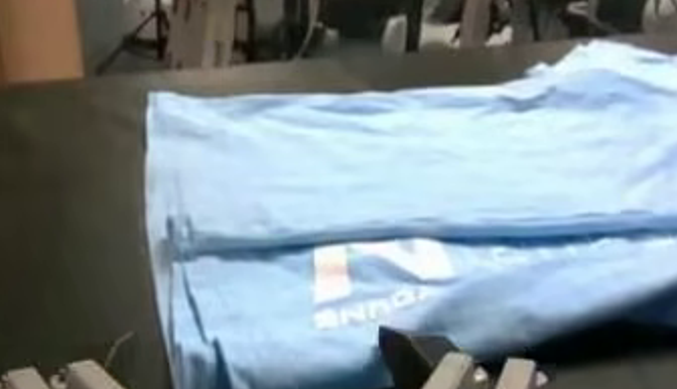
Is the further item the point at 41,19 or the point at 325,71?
the point at 41,19

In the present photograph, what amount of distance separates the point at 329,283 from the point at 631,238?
15.1 centimetres

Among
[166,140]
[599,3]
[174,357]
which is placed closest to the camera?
[174,357]

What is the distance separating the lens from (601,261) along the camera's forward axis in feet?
0.976

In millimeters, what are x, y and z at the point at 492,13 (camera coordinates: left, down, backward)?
(-447, -539, -2051)

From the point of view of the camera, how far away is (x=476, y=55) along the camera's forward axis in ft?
2.053

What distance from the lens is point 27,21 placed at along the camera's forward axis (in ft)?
4.839

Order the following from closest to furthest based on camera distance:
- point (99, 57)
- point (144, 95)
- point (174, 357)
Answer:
point (174, 357) < point (144, 95) < point (99, 57)

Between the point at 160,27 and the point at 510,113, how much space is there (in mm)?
3100

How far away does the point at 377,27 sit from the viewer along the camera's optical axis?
3.955 metres

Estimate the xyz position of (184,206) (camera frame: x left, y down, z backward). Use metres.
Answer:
(0.083, 0.006, -0.347)

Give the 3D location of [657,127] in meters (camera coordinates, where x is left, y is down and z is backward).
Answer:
(-0.208, -0.044, -0.473)

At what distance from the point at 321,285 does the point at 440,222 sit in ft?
0.263

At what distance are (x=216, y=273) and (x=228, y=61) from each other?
2.272m

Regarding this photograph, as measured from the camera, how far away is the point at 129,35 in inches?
138.28

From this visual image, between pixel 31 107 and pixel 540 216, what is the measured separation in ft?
1.182

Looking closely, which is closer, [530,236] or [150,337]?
[150,337]

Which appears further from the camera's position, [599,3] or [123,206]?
[599,3]

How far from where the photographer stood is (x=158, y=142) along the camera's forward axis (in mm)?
417

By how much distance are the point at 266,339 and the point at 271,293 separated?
39mm

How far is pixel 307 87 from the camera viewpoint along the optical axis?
1.736 ft

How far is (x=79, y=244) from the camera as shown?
0.311 m

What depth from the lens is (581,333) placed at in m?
0.274
